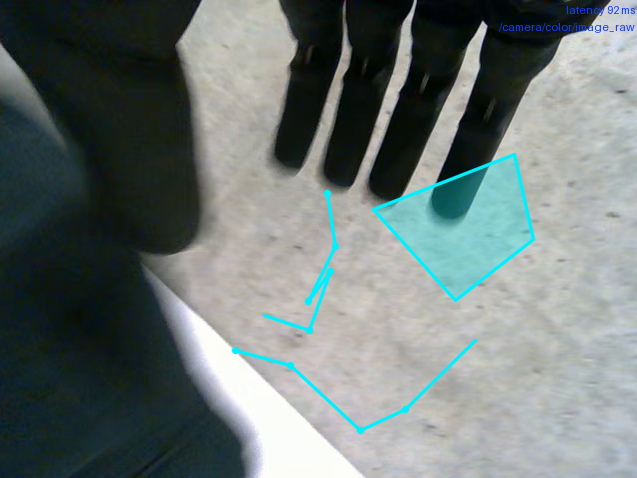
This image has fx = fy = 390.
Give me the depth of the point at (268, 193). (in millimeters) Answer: about 547 mm
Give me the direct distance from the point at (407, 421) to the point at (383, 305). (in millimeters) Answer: about 150 mm
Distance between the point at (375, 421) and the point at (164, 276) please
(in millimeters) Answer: about 357 mm
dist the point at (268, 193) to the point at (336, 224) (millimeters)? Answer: about 103 mm
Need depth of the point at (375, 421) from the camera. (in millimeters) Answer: about 505 mm
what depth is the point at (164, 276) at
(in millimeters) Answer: about 577 mm
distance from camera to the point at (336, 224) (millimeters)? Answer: about 526 mm
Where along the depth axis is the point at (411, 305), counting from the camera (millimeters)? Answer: about 502 mm
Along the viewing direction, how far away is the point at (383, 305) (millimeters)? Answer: about 509 mm
